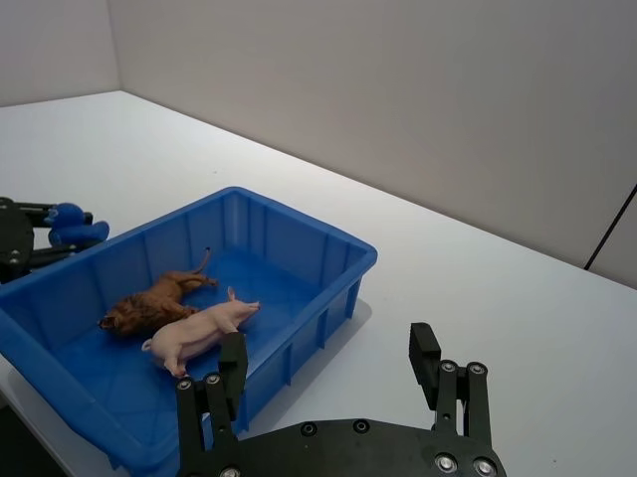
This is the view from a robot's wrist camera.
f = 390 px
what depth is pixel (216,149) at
25.7in.
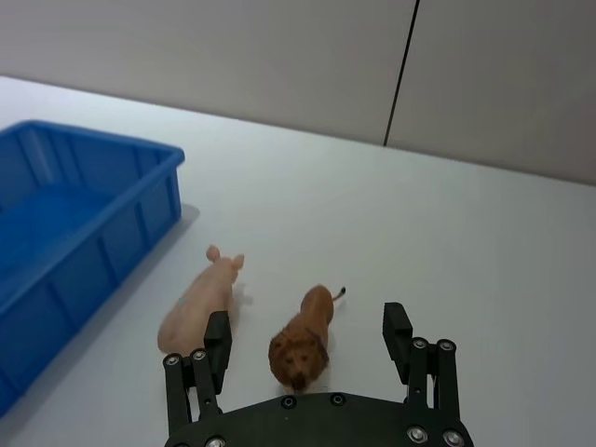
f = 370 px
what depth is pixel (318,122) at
22.0in.
